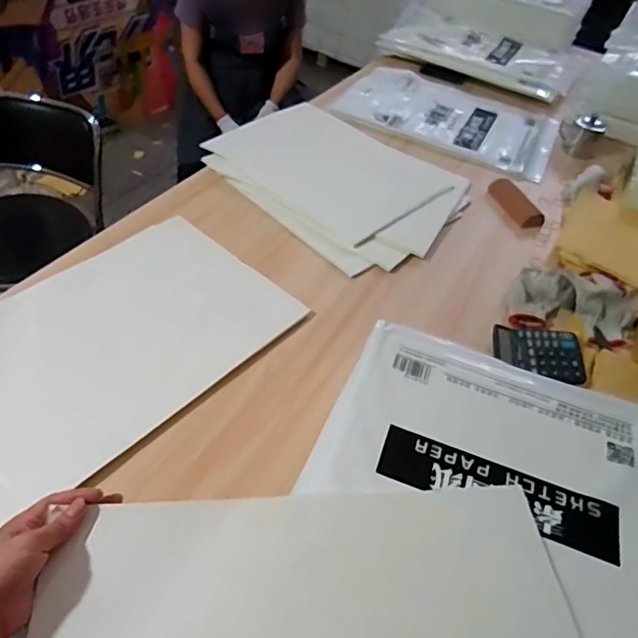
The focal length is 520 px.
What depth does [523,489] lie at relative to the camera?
623 mm

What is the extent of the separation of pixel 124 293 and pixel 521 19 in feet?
5.846

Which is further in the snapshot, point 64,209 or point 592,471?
point 64,209

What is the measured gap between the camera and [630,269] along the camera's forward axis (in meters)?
1.084

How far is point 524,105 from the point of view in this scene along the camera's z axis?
164.6 cm

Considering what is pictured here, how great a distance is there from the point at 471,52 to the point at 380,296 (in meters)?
1.230

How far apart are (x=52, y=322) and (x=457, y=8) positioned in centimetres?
182.1

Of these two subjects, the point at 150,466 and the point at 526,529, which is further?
the point at 150,466

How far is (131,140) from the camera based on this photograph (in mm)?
2591

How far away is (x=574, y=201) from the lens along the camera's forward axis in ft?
4.199

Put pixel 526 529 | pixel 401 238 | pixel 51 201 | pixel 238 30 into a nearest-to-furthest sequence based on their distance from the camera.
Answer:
pixel 526 529 → pixel 401 238 → pixel 51 201 → pixel 238 30

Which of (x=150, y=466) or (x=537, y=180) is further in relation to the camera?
(x=537, y=180)

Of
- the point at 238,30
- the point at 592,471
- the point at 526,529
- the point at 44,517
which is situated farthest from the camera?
the point at 238,30

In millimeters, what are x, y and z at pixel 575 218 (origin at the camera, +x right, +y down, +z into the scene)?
(611, -240, 1234)

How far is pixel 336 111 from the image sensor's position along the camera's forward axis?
1504mm

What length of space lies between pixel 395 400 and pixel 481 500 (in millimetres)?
161

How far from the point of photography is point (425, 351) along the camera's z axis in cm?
75.9

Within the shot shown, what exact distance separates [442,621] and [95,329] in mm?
704

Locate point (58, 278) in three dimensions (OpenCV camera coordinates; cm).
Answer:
(-45.9, -7.2, 91.3)

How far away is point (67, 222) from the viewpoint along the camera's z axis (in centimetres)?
159.4

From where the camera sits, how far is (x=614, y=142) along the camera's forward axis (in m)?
1.447

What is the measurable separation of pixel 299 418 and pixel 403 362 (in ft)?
0.602

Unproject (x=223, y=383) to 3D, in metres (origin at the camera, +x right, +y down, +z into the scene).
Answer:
(-0.152, 0.102, 0.823)
